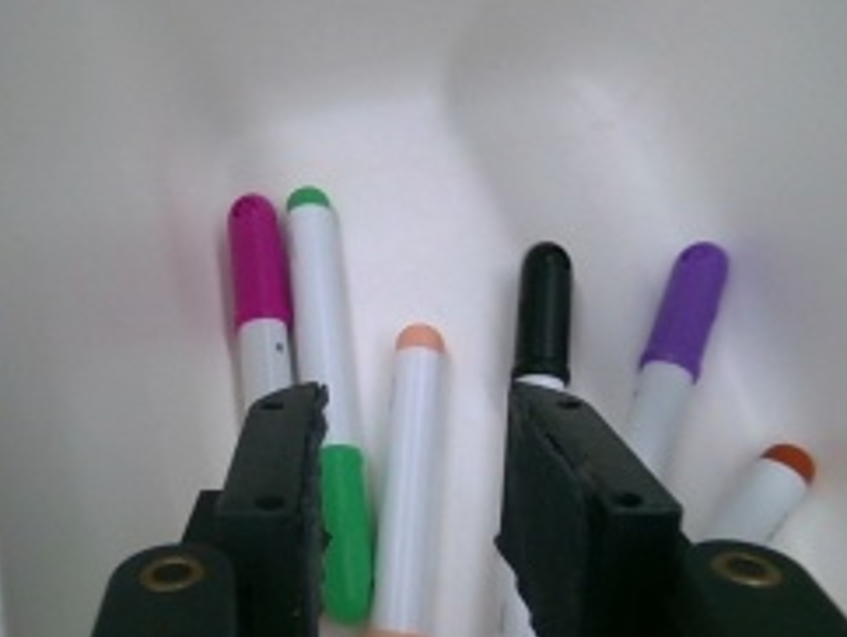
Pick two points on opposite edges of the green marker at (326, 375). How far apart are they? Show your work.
Physical span ≈ 13.8 cm
Endpoints: (306, 187), (354, 622)
Apparent span = √((354 − 306)² + (622 − 187)²) = 438 px
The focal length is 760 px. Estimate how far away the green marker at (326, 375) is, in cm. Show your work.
Depth = focal length × physical span / apparent span = 760 × 13.8 / 438 = 23.9 cm
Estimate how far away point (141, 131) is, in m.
0.206
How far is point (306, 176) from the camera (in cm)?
25.9
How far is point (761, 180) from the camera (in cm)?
21.9
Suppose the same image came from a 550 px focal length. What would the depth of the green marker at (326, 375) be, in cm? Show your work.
Depth = focal length × physical span / apparent span = 550 × 13.8 / 438 = 17.3 cm
